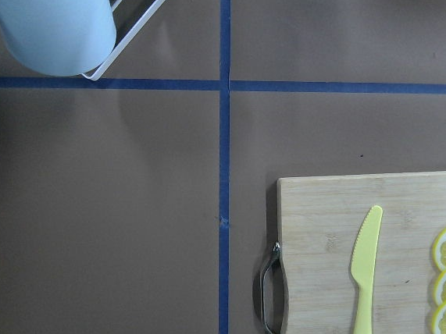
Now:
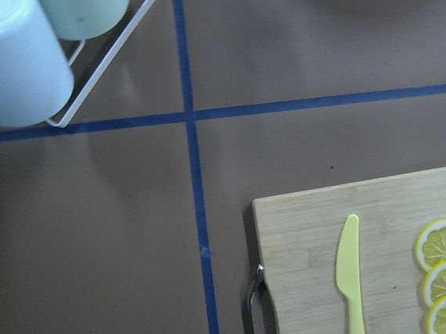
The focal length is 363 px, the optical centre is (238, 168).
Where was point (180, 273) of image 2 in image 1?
[197, 241]
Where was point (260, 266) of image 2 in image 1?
[277, 244]
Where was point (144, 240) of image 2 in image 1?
[165, 205]
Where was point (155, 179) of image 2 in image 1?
[182, 145]
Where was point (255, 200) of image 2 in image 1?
[280, 179]
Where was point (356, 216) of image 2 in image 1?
[380, 208]
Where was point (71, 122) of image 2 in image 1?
[103, 76]
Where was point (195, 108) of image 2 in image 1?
[231, 78]
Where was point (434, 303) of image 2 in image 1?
[443, 301]
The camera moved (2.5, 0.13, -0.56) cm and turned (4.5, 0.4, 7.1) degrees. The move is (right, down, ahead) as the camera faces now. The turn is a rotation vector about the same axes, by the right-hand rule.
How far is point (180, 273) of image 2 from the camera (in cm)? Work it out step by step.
Same point in image 1: (197, 241)
Lens distortion: small
With the camera's turn undone = (197, 241) rotated by (-4.5, -0.4, -7.1) degrees = (205, 276)
Disparity in x = 205 - 180 = 25 px
Pixels from centre = 205 - 238 = -33 px
Depth = (focal length * move right - pixels from centre * move ahead) / disparity = (363 * 2.5 - (-33) * (-0.56)) / 25 = (907.5 - 18.48) / 25 = 889.02 / 25 = 35.6 cm
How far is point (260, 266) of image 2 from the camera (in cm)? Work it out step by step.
Same point in image 1: (277, 244)
Lens distortion: small
With the camera's turn undone = (277, 244) rotated by (-4.5, -0.4, -7.1) degrees = (286, 269)
Disparity in x = 286 - 260 = 26 px
Pixels from centre = 286 - 238 = 48 px
Depth = (focal length * move right - pixels from centre * move ahead) / disparity = (363 * 2.5 - 48 * (-0.56)) / 26 = (907.5 - (-26.88)) / 26 = 934.38 / 26 = 35.9 cm
